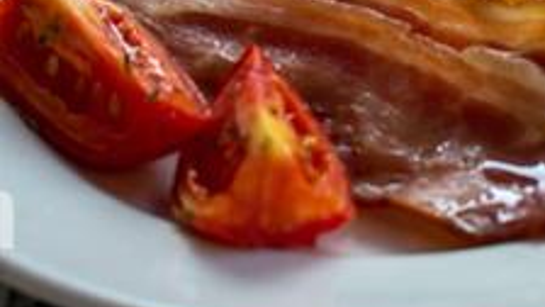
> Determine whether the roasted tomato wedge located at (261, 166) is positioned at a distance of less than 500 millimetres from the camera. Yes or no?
no
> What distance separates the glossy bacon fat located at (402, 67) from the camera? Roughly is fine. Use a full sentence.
From the viewpoint of this photo, the glossy bacon fat located at (402, 67) is 737 millimetres away.
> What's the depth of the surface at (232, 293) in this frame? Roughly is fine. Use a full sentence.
From where the picture was taken, the surface at (232, 293) is about 674 millimetres away.
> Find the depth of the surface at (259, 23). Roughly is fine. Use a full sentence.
The surface at (259, 23) is at a depth of 757 millimetres.
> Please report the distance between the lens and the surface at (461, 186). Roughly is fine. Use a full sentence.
The camera sees the surface at (461, 186) at a depth of 706 millimetres.
